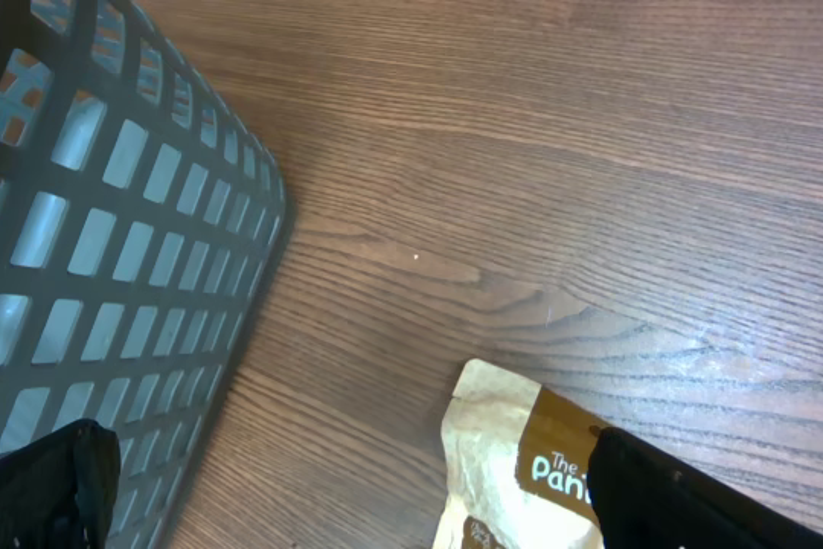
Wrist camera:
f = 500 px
the grey basket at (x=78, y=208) sideways distance from gripper: left 96mm
gripper line to the grey basket, vertical (wrist cam): up 16mm
gripper advance to level with the grey basket: 98mm
